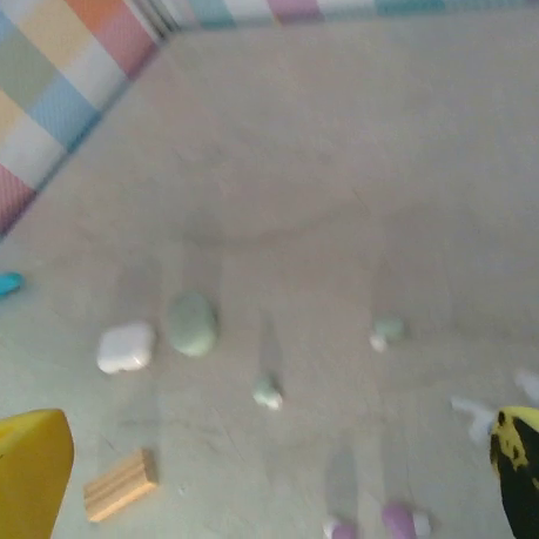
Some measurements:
Q: lateral offset of the tan ridged block from the end effector's fingertips. Use cm. Reply in plain English.

With respect to the gripper tips, the lateral displacement of the tan ridged block is 12.0 cm left.

In this image, how far are the gripper's fingertips from the pale green case at pixel (193, 323)? Use cm. Reply in plain English.

Straight-line range from the fingertips to the pale green case at pixel (193, 323): 30.9 cm.

Determine how far the end effector tips are from the white case at pixel (127, 347). Use cm. Reply in plain English.

The straight-line distance between the gripper tips and the white case at pixel (127, 347) is 35.9 cm.

